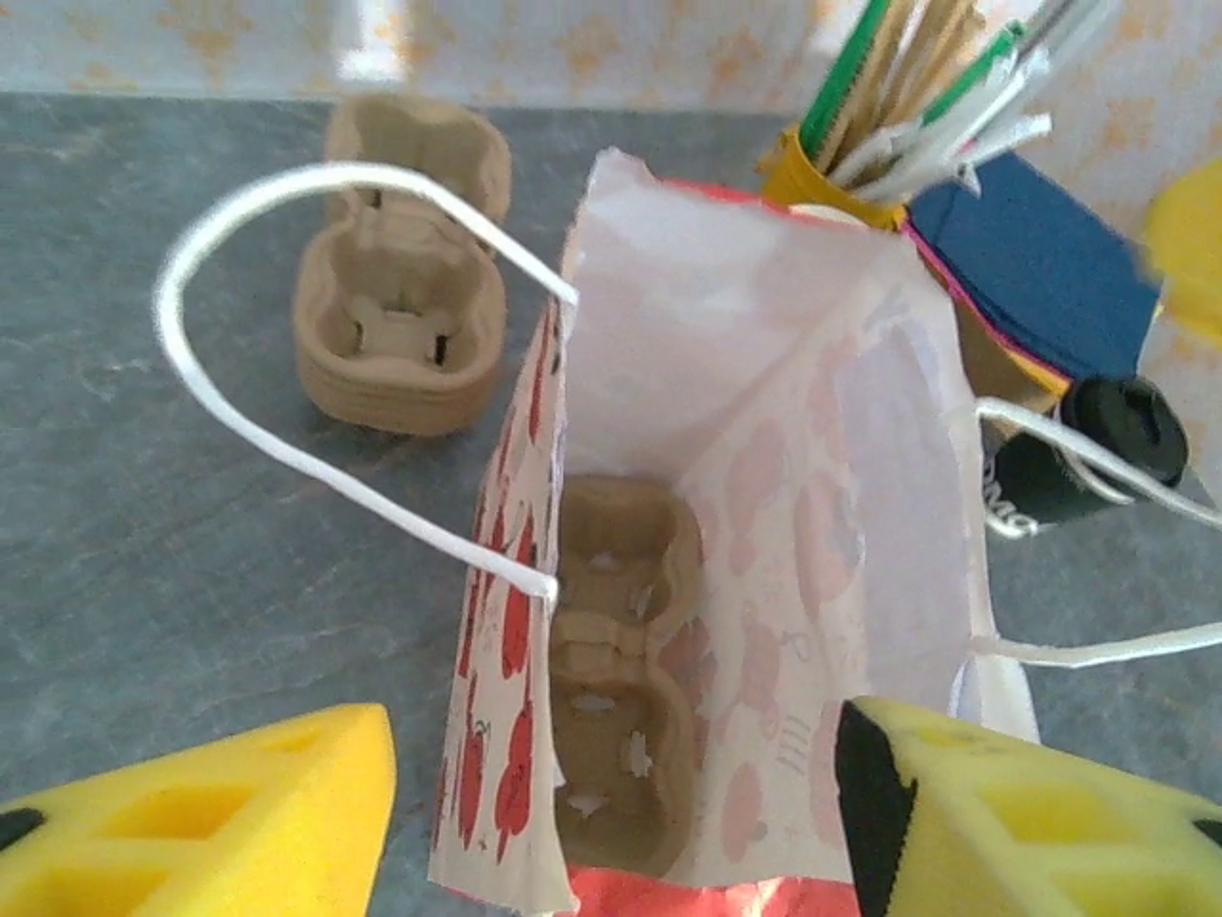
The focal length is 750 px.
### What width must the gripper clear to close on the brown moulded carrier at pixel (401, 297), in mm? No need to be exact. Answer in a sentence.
The physical width of the brown moulded carrier at pixel (401, 297) comes out to 107 mm.

